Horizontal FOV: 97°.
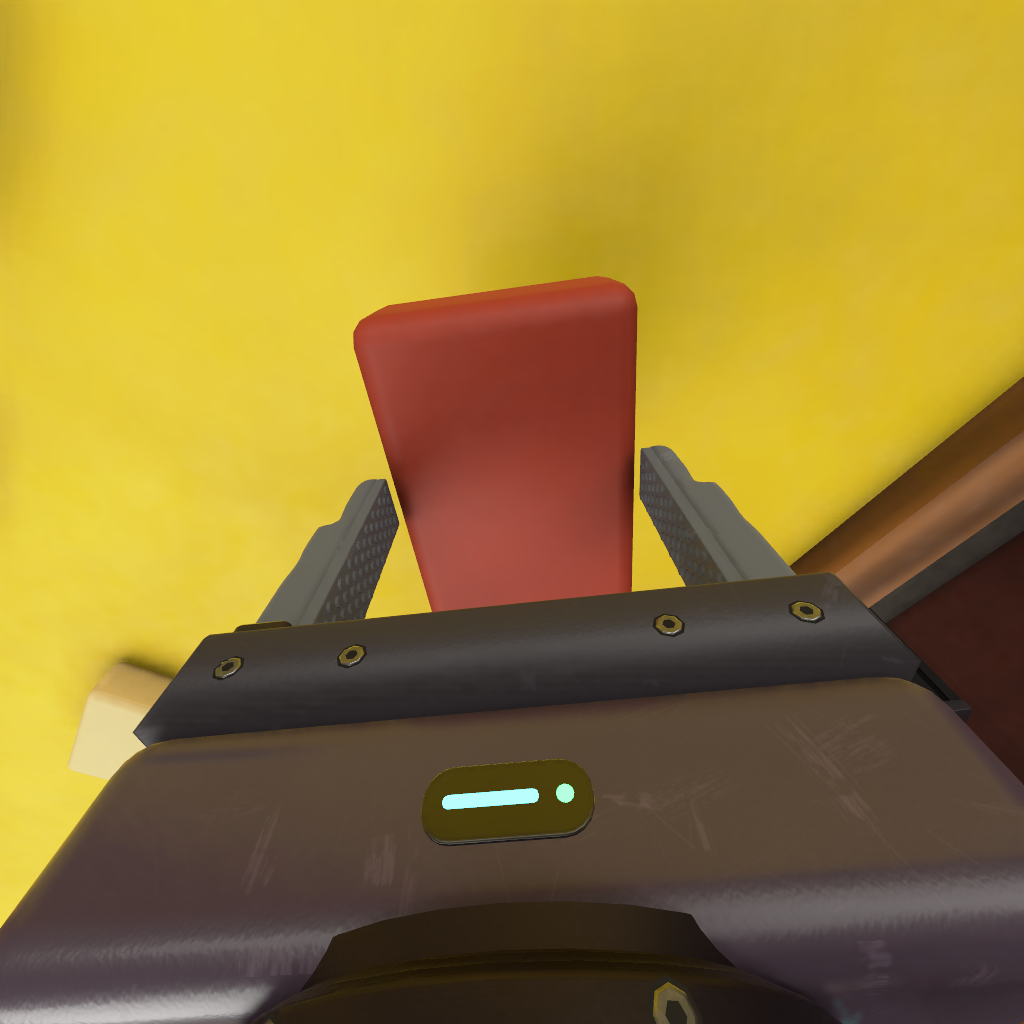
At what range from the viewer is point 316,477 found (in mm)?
307

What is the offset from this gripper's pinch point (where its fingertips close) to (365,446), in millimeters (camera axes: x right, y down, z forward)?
(-97, -34, 132)

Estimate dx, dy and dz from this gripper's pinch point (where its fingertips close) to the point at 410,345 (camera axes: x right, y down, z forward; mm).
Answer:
(-32, -41, -28)

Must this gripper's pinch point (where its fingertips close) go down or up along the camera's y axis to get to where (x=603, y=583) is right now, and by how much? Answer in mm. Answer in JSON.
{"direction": "down", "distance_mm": 39}

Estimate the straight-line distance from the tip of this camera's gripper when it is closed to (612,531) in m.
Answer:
0.042

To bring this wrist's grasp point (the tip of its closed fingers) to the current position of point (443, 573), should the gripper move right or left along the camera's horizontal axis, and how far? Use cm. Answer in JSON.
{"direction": "left", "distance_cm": 2.9}

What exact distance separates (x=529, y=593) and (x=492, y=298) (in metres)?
0.113

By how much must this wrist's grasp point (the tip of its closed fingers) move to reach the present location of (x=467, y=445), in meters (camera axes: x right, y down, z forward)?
(-0.016, -0.014, -0.010)

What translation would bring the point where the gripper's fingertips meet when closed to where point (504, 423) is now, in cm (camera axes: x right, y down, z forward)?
(-0.3, -2.0, -1.4)

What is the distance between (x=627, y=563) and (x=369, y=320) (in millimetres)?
129

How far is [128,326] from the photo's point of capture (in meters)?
0.255

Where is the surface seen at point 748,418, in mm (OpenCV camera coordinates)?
(153, -60, 290)

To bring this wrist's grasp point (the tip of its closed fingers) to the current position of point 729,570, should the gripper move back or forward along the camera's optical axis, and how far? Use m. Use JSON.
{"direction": "back", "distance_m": 0.066}

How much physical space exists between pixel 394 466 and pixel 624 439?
81 mm

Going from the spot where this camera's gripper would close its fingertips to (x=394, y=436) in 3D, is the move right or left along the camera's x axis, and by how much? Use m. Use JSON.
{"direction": "left", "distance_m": 0.041}

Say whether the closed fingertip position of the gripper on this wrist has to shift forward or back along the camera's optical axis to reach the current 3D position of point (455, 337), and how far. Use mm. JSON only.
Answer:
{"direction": "back", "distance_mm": 29}

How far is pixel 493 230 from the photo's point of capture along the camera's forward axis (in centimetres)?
23.4

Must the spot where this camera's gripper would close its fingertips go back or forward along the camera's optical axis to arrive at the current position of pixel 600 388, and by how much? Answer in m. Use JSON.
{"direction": "back", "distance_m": 0.020}

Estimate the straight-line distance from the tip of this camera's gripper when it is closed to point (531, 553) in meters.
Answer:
0.030

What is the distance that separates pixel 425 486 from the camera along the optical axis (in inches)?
6.35
